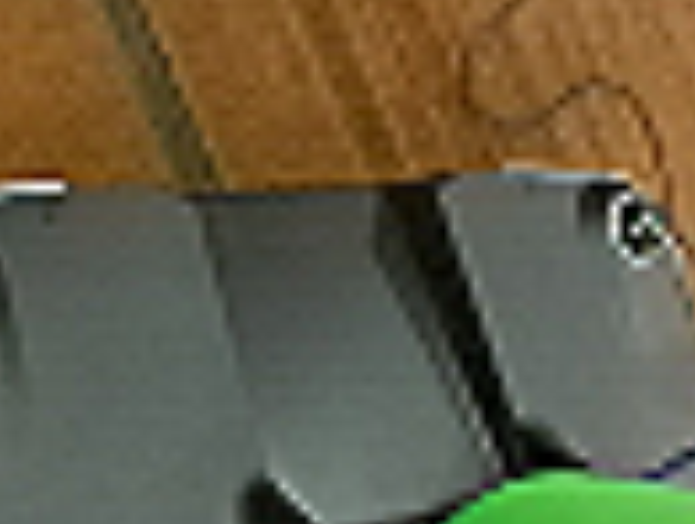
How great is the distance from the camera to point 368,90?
105.8 centimetres

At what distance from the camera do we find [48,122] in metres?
0.837

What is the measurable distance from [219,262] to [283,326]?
0.055 m

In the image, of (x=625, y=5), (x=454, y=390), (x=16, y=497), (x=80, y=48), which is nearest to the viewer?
(x=16, y=497)

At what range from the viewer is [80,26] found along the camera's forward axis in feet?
2.896

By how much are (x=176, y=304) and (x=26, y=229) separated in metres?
0.088

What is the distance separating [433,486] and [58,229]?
0.269 metres

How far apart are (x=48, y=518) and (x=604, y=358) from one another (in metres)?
0.404

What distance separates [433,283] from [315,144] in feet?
1.222

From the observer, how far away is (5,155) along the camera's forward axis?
0.807 m

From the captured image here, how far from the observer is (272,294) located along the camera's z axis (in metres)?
0.595

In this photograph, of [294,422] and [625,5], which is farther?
[625,5]

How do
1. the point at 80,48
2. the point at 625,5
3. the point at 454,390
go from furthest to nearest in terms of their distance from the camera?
the point at 625,5 > the point at 80,48 > the point at 454,390

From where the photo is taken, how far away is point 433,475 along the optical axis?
594 millimetres

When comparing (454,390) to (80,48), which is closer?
(454,390)

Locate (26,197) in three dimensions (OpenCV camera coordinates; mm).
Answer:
(-173, -35, 517)

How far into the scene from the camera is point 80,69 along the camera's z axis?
0.870m

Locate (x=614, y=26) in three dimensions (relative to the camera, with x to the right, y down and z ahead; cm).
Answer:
(34.8, -30.6, 133.6)

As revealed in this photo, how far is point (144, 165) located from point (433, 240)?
331 mm

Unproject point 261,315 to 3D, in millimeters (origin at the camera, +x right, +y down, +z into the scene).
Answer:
(-52, 33, 583)

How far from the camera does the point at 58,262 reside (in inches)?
19.76

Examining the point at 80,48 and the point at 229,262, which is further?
the point at 80,48

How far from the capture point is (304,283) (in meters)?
0.613
